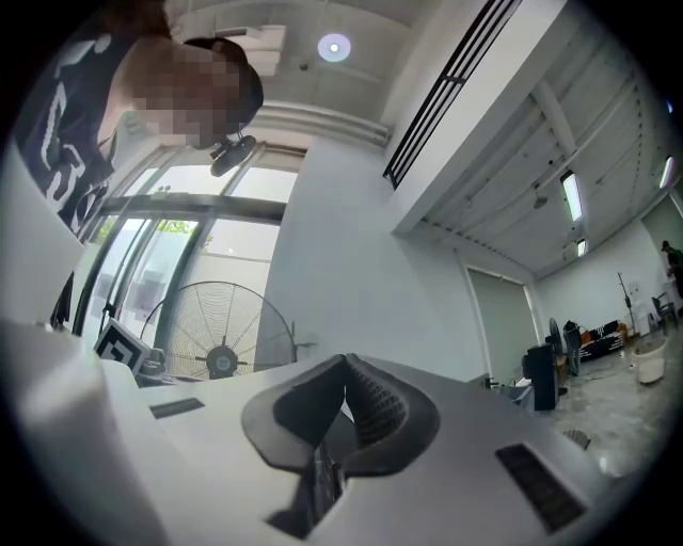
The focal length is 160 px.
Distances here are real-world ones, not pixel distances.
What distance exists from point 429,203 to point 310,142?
2535 millimetres

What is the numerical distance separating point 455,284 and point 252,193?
3.033m

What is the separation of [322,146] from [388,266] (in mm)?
2460

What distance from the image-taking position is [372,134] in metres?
2.747

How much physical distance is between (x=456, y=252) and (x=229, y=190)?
11.457ft

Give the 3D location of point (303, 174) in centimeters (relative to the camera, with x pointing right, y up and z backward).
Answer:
(-54.3, 131.9, -189.1)

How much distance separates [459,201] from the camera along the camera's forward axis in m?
1.729

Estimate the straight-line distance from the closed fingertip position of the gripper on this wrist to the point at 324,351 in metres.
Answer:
1.138

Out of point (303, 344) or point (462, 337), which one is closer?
point (303, 344)

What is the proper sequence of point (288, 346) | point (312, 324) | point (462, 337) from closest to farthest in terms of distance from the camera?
point (288, 346)
point (312, 324)
point (462, 337)

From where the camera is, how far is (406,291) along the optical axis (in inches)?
62.37

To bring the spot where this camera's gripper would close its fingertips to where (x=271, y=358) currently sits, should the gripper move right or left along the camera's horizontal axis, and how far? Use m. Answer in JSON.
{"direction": "left", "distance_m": 0.485}

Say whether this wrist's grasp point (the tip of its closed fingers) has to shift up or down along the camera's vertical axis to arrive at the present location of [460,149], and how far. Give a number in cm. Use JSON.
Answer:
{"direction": "up", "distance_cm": 109.6}

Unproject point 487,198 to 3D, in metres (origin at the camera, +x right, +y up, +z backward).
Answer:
(1.896, 1.007, -1.614)

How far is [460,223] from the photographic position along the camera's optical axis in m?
2.069

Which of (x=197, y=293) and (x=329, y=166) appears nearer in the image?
(x=197, y=293)

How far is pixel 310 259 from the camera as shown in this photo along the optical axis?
1.393 metres

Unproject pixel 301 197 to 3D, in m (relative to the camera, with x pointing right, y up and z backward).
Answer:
(-0.490, 0.866, -1.689)

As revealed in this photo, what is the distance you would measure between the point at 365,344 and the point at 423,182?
5.380 feet

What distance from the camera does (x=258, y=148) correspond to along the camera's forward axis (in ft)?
7.826

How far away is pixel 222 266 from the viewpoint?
141.0 cm

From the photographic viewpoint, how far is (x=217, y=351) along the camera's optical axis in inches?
25.40

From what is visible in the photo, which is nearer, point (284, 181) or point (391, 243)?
point (391, 243)

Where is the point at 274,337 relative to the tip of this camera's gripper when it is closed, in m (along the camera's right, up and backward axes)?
(-0.479, -0.387, -0.920)

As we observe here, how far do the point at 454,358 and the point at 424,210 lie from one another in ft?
5.461

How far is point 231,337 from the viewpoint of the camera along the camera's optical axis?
29.32 inches

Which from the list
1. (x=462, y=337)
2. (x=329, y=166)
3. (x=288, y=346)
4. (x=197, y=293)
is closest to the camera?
(x=197, y=293)
